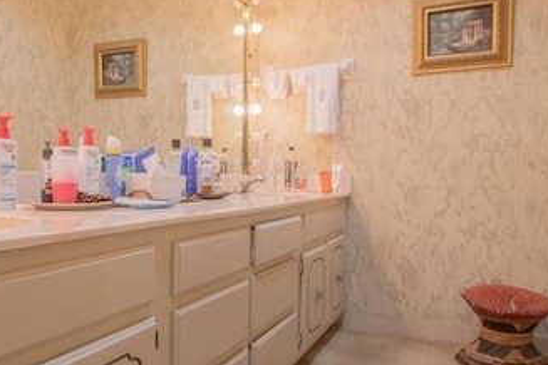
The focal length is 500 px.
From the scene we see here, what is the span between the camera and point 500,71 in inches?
96.3

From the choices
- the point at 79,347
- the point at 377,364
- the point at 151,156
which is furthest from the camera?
the point at 377,364

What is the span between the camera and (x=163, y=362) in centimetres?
106

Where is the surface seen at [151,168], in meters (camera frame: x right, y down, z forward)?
(-0.40, -0.04, 1.58)

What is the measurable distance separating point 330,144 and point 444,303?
0.97m

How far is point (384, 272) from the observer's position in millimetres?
2619

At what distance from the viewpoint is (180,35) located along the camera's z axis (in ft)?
6.88

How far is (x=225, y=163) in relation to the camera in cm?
249

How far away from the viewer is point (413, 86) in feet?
8.39

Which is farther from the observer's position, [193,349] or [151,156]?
[151,156]

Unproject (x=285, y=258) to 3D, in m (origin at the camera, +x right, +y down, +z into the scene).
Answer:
(0.04, 0.27, 1.79)

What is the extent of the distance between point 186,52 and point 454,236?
5.05 ft

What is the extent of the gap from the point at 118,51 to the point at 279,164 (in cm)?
123

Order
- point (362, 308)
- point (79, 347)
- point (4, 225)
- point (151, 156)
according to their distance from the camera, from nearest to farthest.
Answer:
point (79, 347)
point (4, 225)
point (151, 156)
point (362, 308)

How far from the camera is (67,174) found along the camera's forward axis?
50.1 inches

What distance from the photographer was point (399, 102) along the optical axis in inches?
101

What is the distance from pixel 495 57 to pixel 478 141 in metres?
0.38

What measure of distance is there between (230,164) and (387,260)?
94cm

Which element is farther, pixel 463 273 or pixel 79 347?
pixel 463 273

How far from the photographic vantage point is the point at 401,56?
2.58m

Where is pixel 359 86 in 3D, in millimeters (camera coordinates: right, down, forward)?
(424, -489, 2640)

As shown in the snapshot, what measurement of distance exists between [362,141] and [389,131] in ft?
0.46

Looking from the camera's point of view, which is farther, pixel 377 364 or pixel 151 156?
pixel 377 364
